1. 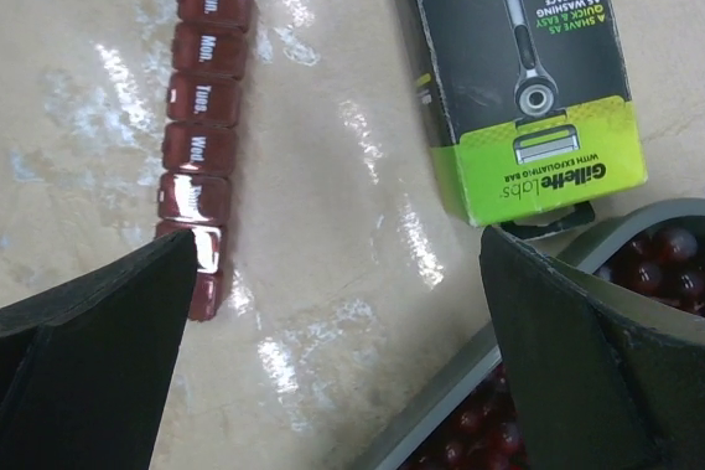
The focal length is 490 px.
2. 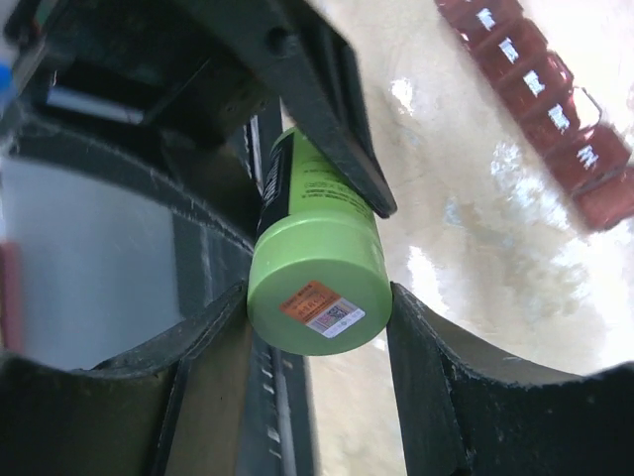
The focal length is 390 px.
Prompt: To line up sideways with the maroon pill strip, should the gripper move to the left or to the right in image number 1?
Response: Left

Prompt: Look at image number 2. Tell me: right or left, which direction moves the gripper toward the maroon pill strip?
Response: Right

